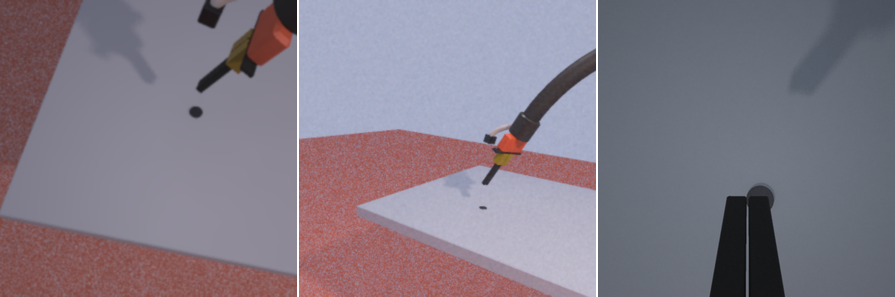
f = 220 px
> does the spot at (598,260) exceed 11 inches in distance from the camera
No
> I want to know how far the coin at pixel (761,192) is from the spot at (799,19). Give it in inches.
Estimated: 6.2 inches.
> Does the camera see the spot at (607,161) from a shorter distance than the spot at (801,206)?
No
